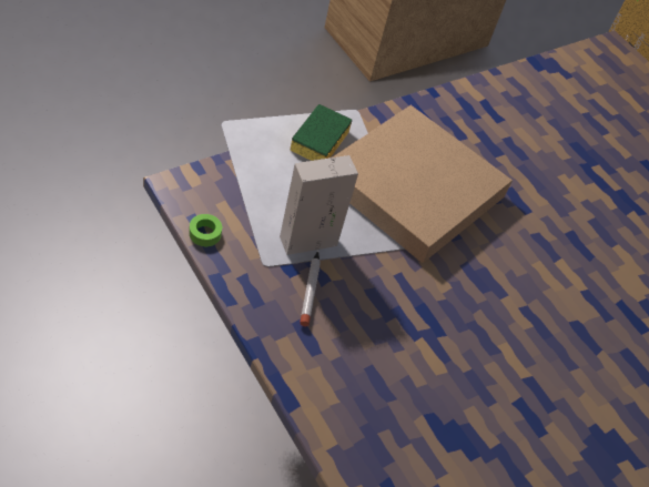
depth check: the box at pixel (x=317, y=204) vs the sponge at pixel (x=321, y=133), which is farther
the sponge
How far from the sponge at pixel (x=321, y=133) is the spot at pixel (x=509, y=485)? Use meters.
approx. 0.68 m
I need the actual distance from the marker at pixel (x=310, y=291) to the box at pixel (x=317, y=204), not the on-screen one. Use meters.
approx. 0.14 m
